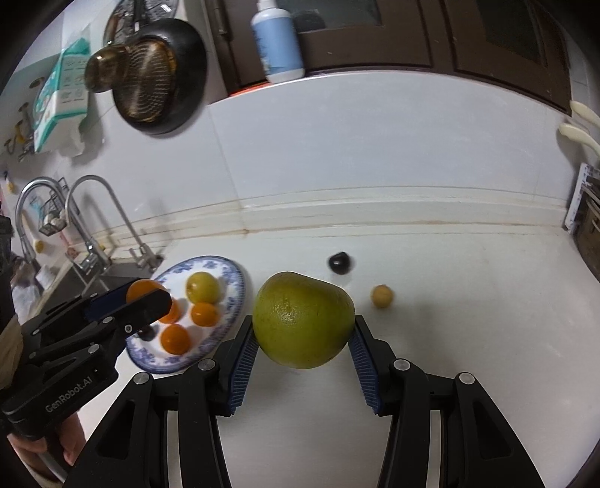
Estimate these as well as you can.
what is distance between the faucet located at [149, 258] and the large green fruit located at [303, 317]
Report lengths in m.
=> Roughly 0.468 m.
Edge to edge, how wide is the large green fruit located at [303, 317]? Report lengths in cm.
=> Roughly 4.5 cm.
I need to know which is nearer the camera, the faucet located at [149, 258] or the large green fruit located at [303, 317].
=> The large green fruit.
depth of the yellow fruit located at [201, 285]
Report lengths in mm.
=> Roughly 279 mm.
